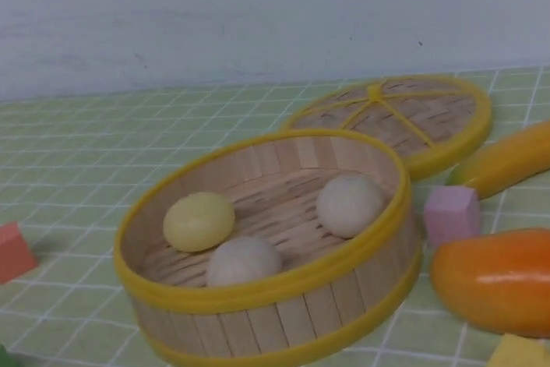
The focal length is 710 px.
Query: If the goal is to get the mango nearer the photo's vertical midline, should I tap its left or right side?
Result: right
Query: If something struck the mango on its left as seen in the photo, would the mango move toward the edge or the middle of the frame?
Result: the edge
